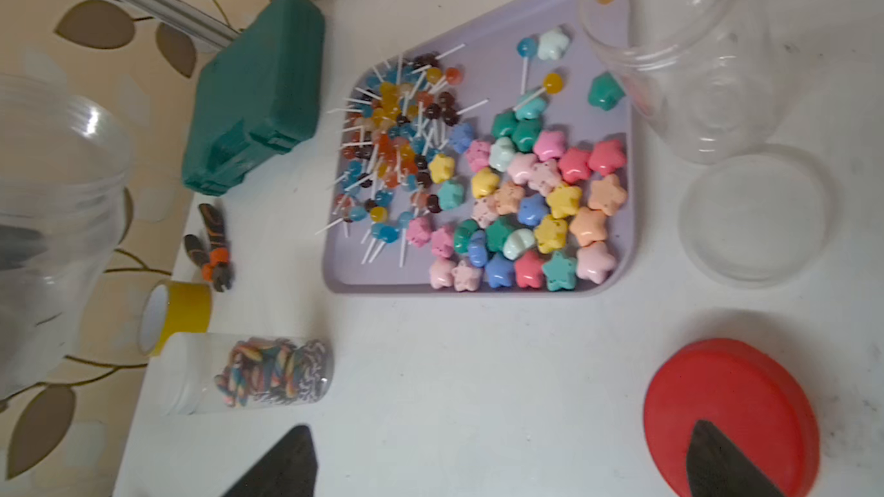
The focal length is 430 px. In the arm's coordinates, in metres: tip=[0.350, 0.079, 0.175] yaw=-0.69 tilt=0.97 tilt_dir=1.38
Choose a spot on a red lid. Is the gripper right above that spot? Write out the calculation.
Red lid: at (722, 383)
Where the gripper would land: (662, 413)
Offset right in the picture ≈ 0.027 m
Offset up in the picture ≈ 0.012 m
Picture right, in the arm's axes = (cos(yaw), sin(yaw)) = (cos(-0.69), sin(-0.69)) = (0.771, -0.637)
Picture up, in the arm's axes = (-sin(yaw), cos(yaw)) = (0.637, 0.771)
Move = offset right * picture right + offset up * picture up = 0.027 * (0.771, -0.637) + 0.012 * (0.637, 0.771) = (0.028, -0.008) m
Goal = tip + move = (0.350, 0.079) + (0.028, -0.008) = (0.378, 0.071) m
Length of the move = sqrt(0.028^2 + (-0.008)^2) = 0.029 m
Lined up (within 0.02 m)? 0.029 >= 0.02, so no
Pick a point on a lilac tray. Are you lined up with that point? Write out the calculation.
Lilac tray: at (490, 64)
Where the gripper would land: (662, 413)
Offset right in the picture ≈ -0.115 m
Offset up in the picture ≈ 0.241 m
Picture right, in the arm's axes = (cos(yaw), sin(yaw)) = (cos(-0.69), sin(-0.69)) = (0.771, -0.637)
Picture up, in the arm's axes = (-sin(yaw), cos(yaw)) = (0.637, 0.771)
Move = offset right * picture right + offset up * picture up = -0.115 * (0.771, -0.637) + 0.241 * (0.637, 0.771) = (0.065, 0.259) m
Goal = tip + move = (0.350, 0.079) + (0.065, 0.259) = (0.415, 0.338) m
Length of the move = sqrt(0.065^2 + 0.259^2) = 0.267 m
Lined up (within 0.02 m)? 0.267 >= 0.02, so no
